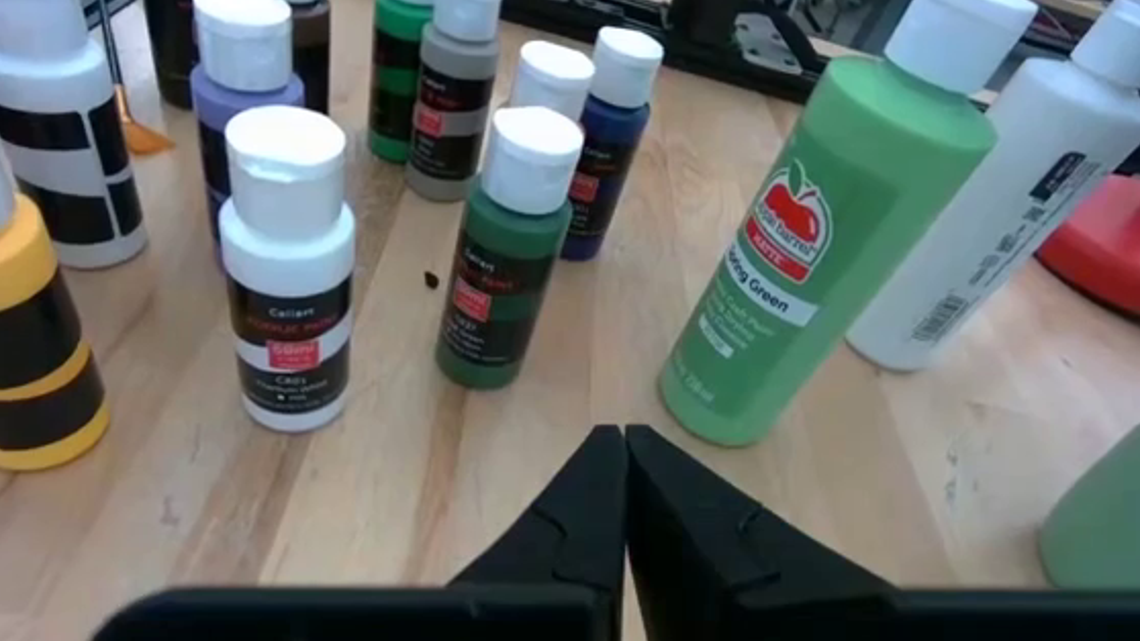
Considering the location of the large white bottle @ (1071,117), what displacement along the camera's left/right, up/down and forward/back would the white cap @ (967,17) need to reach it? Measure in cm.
8.1 right; 0.0 down; 7.1 forward
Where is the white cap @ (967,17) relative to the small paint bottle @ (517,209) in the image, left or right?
right
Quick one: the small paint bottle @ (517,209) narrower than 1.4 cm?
nope
